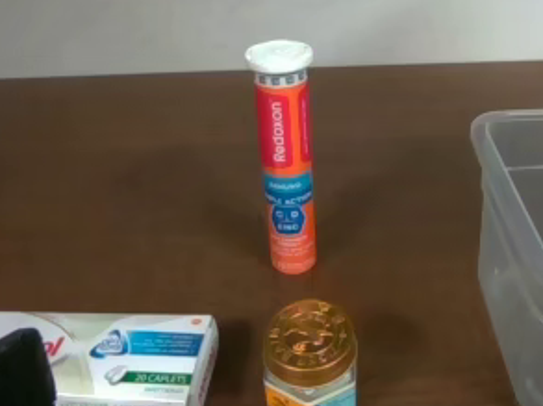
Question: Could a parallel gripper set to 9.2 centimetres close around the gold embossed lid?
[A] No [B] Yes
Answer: B

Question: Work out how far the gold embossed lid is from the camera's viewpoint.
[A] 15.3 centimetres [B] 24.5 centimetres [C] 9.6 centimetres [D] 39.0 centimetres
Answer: B

